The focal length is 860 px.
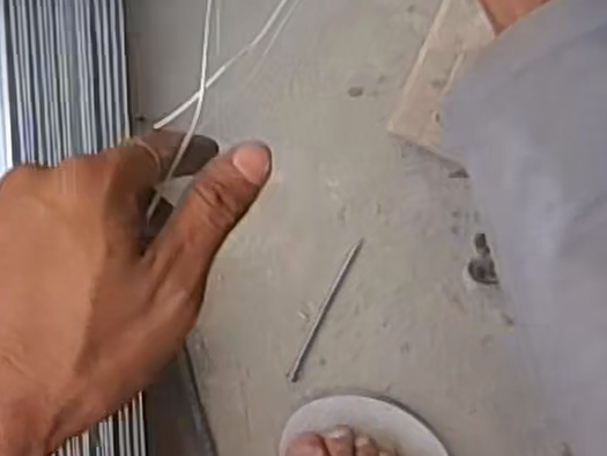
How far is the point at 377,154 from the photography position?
0.56m

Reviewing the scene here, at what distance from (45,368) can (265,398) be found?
0.33 m

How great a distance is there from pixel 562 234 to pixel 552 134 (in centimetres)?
4.1

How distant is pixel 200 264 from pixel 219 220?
17 millimetres

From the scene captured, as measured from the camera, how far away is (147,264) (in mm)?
266

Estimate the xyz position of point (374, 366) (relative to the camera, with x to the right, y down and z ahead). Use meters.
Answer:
(0.047, 0.092, 0.572)

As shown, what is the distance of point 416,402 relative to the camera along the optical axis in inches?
22.92

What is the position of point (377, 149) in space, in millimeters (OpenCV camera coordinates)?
(48, -50, 556)

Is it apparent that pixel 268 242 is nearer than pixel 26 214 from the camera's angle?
No

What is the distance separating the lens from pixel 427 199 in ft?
1.85

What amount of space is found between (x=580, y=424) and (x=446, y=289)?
0.22 metres

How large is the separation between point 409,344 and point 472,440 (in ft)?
0.27

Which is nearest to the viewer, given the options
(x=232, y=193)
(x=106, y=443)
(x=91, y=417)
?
(x=91, y=417)

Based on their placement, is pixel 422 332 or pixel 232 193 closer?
pixel 232 193

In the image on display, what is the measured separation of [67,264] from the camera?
257 mm

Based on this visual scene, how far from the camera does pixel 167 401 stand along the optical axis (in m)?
0.55

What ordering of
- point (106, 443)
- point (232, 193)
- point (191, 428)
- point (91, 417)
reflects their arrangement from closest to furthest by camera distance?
1. point (91, 417)
2. point (232, 193)
3. point (106, 443)
4. point (191, 428)

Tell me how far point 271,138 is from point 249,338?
0.13 metres

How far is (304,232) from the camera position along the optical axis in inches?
21.94

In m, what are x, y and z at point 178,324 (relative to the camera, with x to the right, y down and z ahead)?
(-0.039, 0.030, 0.268)

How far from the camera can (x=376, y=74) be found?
55.0 centimetres

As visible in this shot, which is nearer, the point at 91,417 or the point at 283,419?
the point at 91,417

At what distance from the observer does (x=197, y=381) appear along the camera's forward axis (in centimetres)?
55.0
